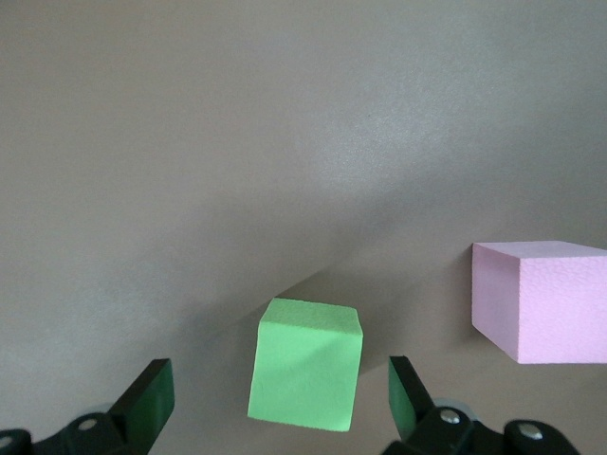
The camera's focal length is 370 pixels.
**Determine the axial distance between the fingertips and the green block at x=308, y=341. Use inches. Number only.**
2

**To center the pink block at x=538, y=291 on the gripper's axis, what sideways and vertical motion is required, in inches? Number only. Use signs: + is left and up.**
-5, +1

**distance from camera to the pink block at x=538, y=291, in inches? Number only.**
8

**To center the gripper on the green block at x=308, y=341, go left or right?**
right

